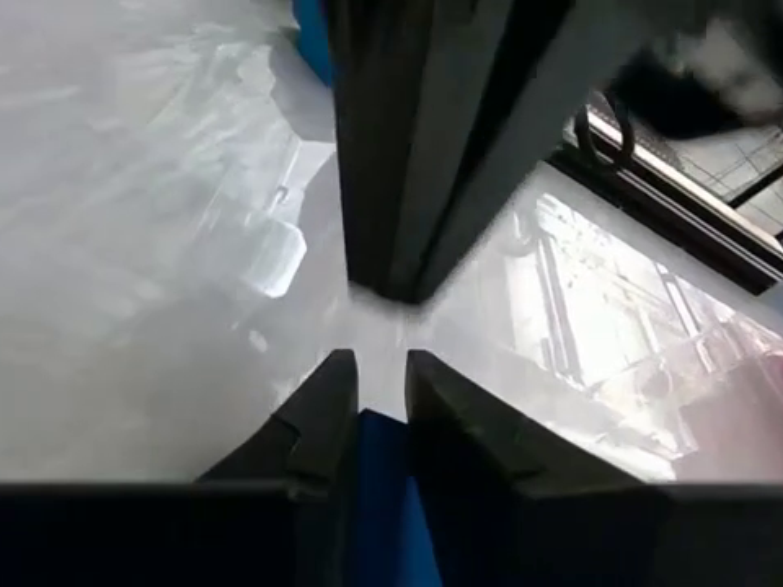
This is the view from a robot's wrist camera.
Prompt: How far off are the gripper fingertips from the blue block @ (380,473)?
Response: 22 millimetres

